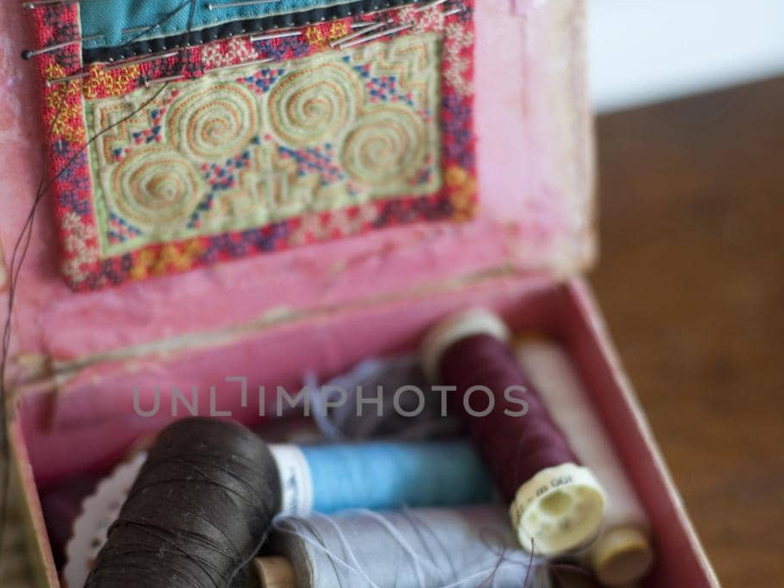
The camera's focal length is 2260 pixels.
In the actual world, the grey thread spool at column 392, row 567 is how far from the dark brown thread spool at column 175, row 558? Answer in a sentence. In the real scene, the grey thread spool at column 392, row 567 and the dark brown thread spool at column 175, row 558 are separated by 1.9 inches, point to point.
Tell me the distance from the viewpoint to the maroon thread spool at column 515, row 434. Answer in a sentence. The depth of the maroon thread spool at column 515, row 434 is 19.6 inches.
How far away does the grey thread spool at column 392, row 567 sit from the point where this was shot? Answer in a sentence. The range from the camera to the grey thread spool at column 392, row 567 is 18.9 inches.
